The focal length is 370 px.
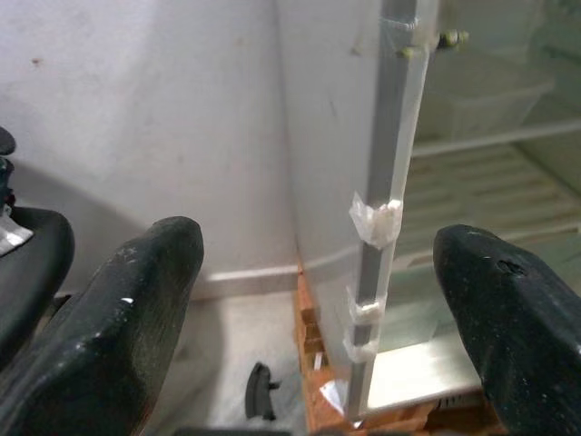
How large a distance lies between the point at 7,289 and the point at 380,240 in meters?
0.515

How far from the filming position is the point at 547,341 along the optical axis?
0.193 feet

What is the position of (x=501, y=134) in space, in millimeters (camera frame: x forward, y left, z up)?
(375, -217, 87)

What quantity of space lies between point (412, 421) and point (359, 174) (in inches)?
22.70

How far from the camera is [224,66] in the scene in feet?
2.068

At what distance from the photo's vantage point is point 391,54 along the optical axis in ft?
0.682

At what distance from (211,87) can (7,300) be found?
0.450 meters

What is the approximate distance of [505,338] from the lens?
2.71 inches

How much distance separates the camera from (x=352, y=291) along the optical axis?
37.6cm

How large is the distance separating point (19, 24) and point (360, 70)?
23.63 inches

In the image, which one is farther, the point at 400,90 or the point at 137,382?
the point at 400,90

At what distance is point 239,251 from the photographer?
3.002 feet

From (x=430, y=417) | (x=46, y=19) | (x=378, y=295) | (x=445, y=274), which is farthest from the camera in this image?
(x=430, y=417)

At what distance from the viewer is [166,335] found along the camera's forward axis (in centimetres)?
7.6

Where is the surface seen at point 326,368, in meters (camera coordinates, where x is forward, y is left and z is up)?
(0.671, -0.064, -0.274)

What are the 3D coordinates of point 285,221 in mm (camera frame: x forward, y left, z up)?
(870, 15, -5)

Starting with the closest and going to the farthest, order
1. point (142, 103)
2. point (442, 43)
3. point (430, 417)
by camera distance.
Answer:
point (442, 43) → point (142, 103) → point (430, 417)

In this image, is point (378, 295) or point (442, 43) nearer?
point (442, 43)

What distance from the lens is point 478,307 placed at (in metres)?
0.078

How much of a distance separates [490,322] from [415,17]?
0.182m

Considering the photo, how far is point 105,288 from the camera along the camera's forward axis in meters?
0.063

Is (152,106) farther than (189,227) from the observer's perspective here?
Yes

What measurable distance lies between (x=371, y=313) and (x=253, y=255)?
22.69 inches
